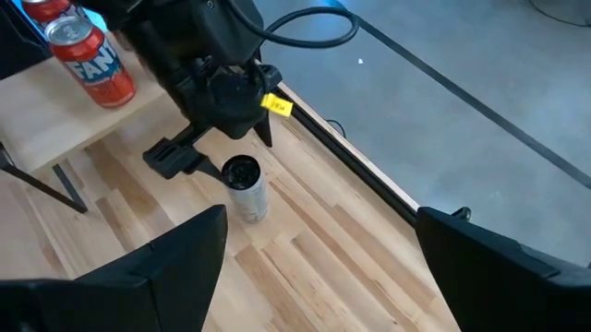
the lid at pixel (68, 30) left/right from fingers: 30.5 centimetres left.
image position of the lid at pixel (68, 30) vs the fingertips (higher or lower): Higher.
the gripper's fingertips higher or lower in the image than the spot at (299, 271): Higher.
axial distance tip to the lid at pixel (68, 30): 31.4 centimetres.
